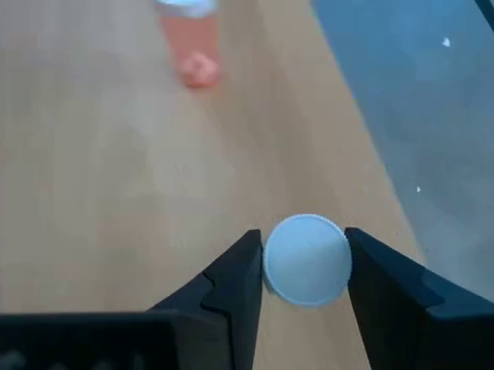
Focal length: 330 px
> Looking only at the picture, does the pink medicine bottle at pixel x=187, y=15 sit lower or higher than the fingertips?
In the picture, the pink medicine bottle at pixel x=187, y=15 appears higher than the fingertips.
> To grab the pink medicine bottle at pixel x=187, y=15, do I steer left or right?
Aligning the TCP with the pink medicine bottle at pixel x=187, y=15 requires a shift to the left.
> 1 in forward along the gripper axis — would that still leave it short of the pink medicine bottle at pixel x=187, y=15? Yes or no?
Yes
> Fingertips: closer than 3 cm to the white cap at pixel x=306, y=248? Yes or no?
Yes
